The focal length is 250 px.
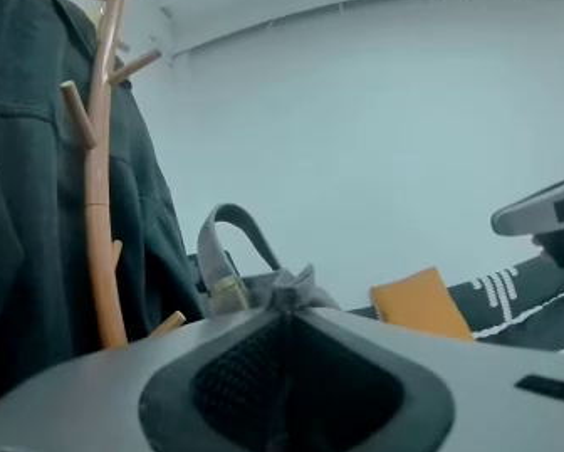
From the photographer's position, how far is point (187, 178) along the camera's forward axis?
1.795m

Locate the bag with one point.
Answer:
[247, 271]

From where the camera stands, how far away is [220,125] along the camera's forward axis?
1753 millimetres

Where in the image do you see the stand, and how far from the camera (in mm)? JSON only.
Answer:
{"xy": [96, 199], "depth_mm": 286}

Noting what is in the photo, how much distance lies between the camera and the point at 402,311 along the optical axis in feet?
4.354

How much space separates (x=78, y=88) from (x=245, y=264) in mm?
1459

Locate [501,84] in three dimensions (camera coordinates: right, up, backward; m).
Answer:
(1.597, 0.950, -1.296)

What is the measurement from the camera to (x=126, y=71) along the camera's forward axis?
312mm

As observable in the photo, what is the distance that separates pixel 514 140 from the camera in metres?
1.297

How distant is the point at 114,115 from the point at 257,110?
1501 millimetres

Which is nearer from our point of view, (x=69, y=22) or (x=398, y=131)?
(x=69, y=22)

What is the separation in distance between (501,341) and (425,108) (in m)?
1.494

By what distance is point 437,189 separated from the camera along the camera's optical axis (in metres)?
1.438

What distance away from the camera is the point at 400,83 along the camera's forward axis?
1.470 meters

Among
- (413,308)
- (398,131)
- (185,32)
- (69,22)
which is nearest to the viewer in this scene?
(69,22)

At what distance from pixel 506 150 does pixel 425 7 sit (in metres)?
1.299

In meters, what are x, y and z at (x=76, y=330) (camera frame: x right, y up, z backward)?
(-0.244, -0.134, -0.255)

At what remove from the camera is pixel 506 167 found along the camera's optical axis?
1322 millimetres

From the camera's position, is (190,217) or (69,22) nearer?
(69,22)
